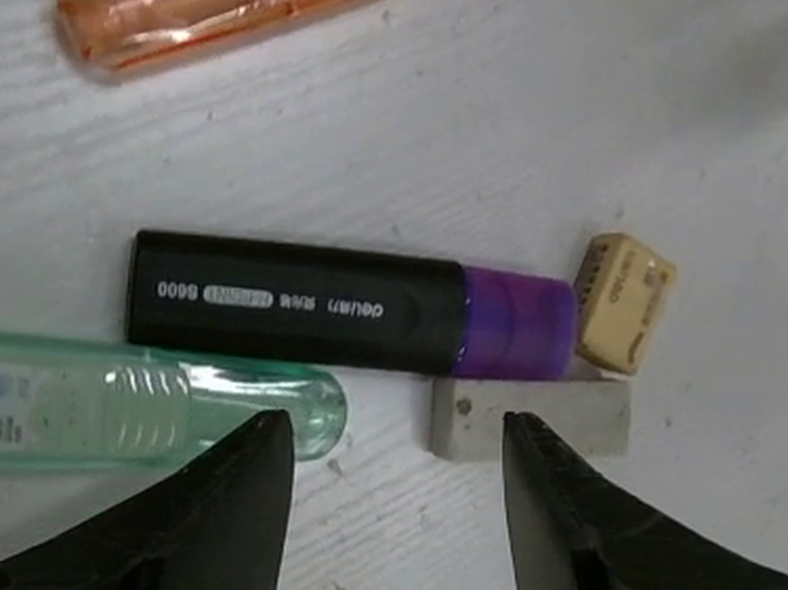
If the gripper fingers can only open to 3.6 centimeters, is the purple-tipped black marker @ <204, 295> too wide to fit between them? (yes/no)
No
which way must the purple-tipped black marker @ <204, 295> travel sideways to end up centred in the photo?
right
